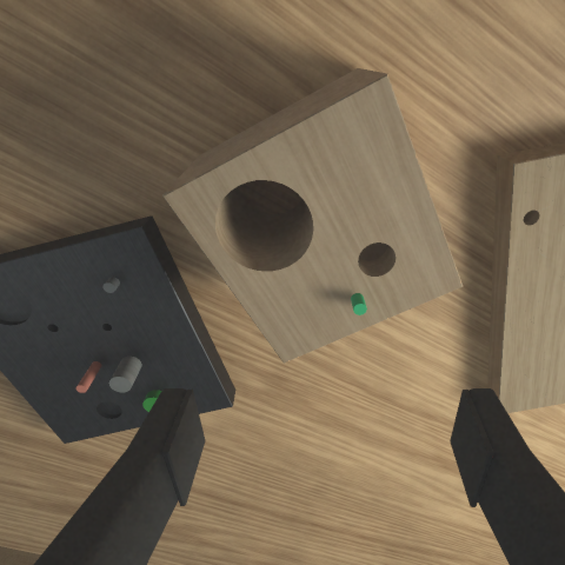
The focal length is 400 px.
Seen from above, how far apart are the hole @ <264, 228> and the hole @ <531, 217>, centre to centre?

about 0.147 meters

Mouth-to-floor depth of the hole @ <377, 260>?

about 0.016 meters

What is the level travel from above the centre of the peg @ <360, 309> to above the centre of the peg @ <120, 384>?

about 0.159 meters

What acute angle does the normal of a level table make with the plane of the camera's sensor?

about 60 deg

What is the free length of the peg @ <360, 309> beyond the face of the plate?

about 0.009 meters

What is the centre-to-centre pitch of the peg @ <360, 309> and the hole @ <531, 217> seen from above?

about 0.107 meters

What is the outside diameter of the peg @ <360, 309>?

about 0.006 meters

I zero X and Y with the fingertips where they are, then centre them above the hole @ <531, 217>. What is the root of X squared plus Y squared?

about 0.126 meters

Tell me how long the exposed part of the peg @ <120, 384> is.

about 0.019 meters

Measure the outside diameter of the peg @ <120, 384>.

about 0.013 meters

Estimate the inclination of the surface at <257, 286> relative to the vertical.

about 90 deg

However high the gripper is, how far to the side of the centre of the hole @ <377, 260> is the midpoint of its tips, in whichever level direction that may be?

about 0.032 meters

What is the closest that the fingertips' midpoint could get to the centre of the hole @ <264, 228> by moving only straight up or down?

about 0.038 meters

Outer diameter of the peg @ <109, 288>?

about 0.007 meters

